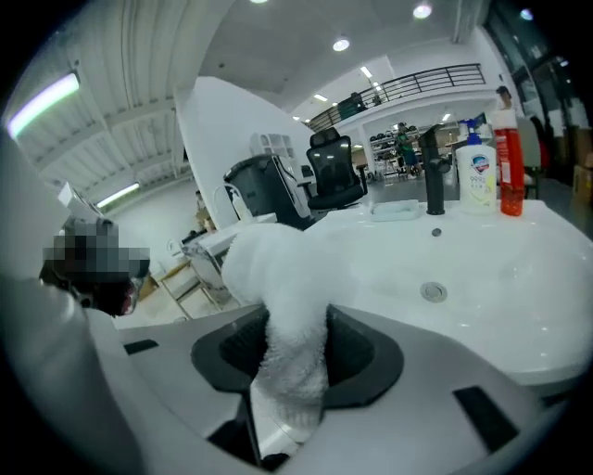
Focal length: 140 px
Operator: What's the front-to-back distance from the surface at x=214, y=211 to the surface at x=258, y=114, relative to the camera in feet? Use a full sentence.
Robot: The additional distance from the camera to the surface at x=258, y=114, beyond the surface at x=214, y=211, is 3.3ft.
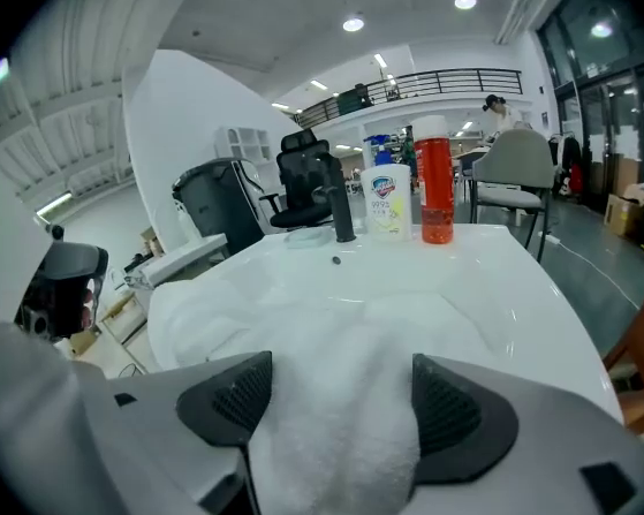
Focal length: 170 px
Operator: What's the front-to-back distance from the surface at x=249, y=225 to the surface at x=364, y=111, relative to the camera in feet? Use a full sentence.
Robot: The additional distance from the camera to the surface at x=364, y=111, beyond the surface at x=249, y=225, is 9.9ft.
